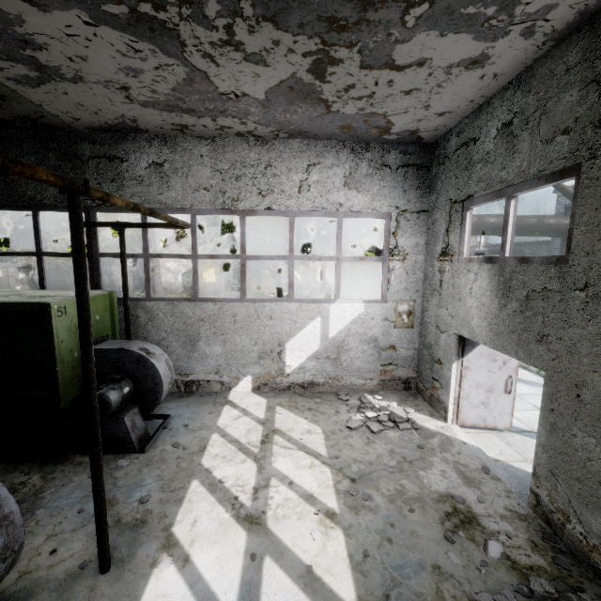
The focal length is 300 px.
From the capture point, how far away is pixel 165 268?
30297 mm

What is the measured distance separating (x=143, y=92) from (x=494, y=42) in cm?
595

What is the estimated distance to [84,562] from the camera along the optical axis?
3752 mm

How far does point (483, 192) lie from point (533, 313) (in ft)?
8.56

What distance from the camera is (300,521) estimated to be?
4395 mm

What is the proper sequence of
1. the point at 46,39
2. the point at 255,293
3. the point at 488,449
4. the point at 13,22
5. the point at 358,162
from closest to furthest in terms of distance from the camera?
the point at 13,22 < the point at 46,39 < the point at 488,449 < the point at 358,162 < the point at 255,293

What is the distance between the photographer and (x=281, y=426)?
688 cm

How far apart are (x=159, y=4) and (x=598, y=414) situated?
740 cm

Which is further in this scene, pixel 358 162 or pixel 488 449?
pixel 358 162

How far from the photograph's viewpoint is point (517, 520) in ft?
14.6

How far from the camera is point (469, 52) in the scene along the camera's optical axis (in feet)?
14.8

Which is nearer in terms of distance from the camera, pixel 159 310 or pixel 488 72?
pixel 488 72

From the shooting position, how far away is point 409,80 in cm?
521

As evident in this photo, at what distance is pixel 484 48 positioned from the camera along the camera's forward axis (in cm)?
441

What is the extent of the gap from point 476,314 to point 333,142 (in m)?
5.47

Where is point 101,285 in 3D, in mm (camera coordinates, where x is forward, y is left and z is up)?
(8188, 5411, 397)

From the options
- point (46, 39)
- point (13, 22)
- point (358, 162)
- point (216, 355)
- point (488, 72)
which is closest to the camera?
point (13, 22)

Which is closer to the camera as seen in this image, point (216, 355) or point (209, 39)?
point (209, 39)

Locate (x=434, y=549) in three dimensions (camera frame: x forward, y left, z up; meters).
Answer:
(3.99, -1.78, -3.31)

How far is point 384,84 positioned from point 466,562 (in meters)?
7.38

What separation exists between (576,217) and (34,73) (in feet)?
28.8

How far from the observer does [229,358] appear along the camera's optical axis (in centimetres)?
852

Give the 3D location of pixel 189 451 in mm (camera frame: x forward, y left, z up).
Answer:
(5961, 2207, -2990)
